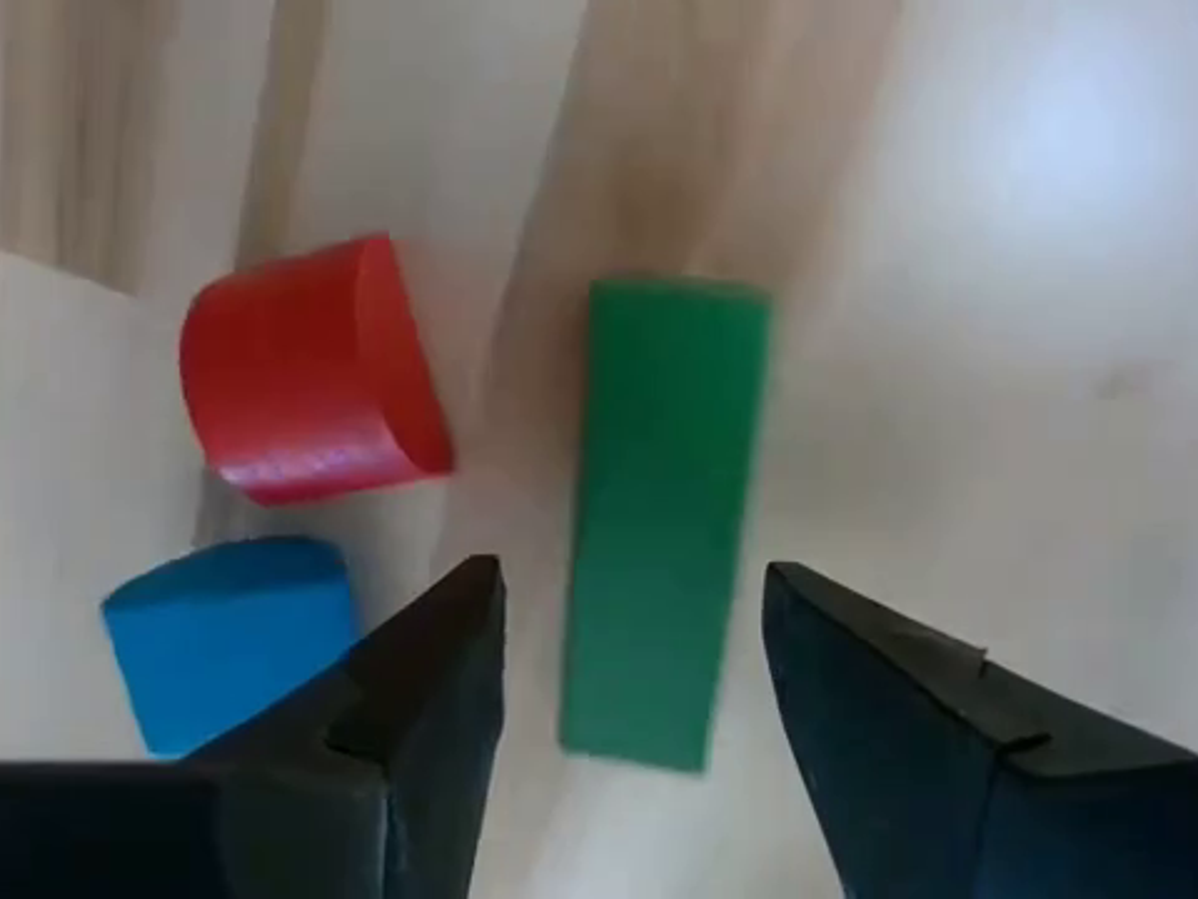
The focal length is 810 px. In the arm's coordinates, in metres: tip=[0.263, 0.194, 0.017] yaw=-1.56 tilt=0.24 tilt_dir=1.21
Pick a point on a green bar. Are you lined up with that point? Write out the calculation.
Green bar: at (662, 550)
Spot straight below the gripper: (648, 560)
Error right in the picture ~ 0.002 m
Error up in the picture ~ 0.002 m
Picture right, in the arm's axes = (cos(yaw), sin(yaw)) = (cos(-1.56), sin(-1.56)) = (0.011, -1.000)
Picture up, in the arm's axes = (-sin(yaw), cos(yaw)) = (1.000, 0.011)
Move = error right * picture right + error up * picture up = 0.002 * (0.011, -1.000) + 0.002 * (1.000, 0.011) = (0.002, -0.002) m
Goal = tip + move = (0.263, 0.194) + (0.002, -0.002) = (0.265, 0.192) m
Length of the move = sqrt(0.002**2 + (-0.002)**2) = 0.003 m
Lined up (within 0.02 m)? 0.003 < 0.02, so yes
